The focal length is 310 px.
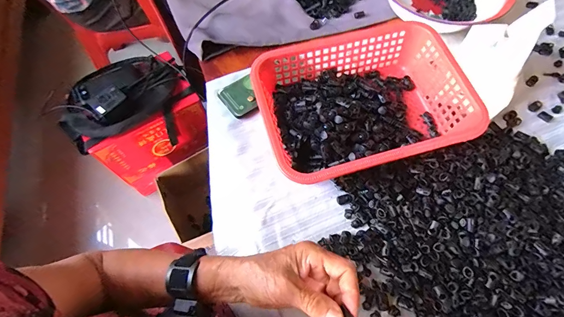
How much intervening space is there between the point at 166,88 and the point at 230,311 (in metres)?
0.569

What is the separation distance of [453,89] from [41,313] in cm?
53.7

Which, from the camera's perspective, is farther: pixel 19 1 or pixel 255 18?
pixel 19 1

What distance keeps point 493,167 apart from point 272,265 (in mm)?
347

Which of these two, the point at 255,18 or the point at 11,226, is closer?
the point at 255,18

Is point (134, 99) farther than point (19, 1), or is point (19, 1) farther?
point (19, 1)

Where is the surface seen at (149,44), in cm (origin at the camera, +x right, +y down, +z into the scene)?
(-43.5, -37.5, 104.6)

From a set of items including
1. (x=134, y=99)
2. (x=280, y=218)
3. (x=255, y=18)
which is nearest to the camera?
(x=280, y=218)

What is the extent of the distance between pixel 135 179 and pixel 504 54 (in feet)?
2.949

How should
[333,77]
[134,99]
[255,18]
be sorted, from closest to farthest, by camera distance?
1. [333,77]
2. [255,18]
3. [134,99]

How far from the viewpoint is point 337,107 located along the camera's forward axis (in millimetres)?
454

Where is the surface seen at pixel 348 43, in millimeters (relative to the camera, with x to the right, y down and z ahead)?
(105, -180, 485)

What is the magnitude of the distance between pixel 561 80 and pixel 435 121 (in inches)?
10.17

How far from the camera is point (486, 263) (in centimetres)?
36.5

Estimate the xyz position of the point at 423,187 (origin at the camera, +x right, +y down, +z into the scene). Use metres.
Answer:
(0.196, 0.041, 0.421)

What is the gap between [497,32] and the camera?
1.615 ft

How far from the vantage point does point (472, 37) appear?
0.524m

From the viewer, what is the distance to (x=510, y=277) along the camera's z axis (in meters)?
0.353

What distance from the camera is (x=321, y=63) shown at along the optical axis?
1.643ft

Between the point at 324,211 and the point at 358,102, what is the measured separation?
170 millimetres

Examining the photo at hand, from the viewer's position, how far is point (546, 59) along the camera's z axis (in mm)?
546

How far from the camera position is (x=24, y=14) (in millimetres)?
1060

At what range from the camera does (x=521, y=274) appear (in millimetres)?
353
